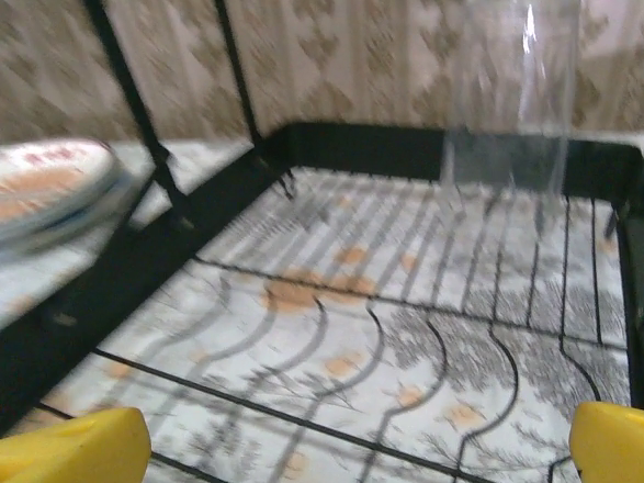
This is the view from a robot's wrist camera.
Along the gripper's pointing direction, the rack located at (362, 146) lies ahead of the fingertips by 31 cm.
